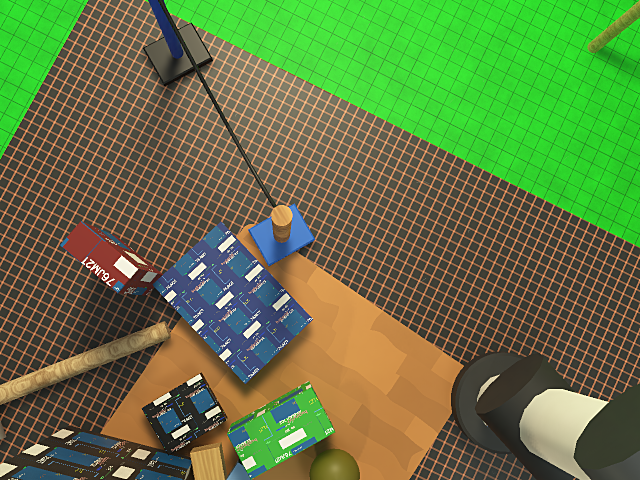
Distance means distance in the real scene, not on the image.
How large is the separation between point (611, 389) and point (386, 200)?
415 mm

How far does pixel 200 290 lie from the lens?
0.984m

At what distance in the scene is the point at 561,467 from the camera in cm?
72.0

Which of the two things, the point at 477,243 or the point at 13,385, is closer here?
the point at 13,385

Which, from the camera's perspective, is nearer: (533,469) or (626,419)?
(626,419)

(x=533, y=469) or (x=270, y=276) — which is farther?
(x=270, y=276)

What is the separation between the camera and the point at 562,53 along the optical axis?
174.4 cm

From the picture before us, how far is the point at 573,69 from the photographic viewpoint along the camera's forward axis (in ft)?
5.716

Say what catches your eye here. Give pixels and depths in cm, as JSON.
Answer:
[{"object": "book", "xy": [232, 302], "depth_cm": 98.5}]

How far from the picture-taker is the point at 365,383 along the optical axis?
39.96 inches

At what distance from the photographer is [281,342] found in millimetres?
983

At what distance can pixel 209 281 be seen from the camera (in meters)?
0.985

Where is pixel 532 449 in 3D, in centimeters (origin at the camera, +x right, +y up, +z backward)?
(23.1, -22.8, -79.4)

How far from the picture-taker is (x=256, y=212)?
1.030 meters

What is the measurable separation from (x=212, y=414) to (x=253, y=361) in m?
0.088

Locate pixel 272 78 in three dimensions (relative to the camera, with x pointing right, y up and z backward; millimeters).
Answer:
(-68, 231, -1049)

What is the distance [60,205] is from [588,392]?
785mm

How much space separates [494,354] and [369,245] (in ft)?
0.745
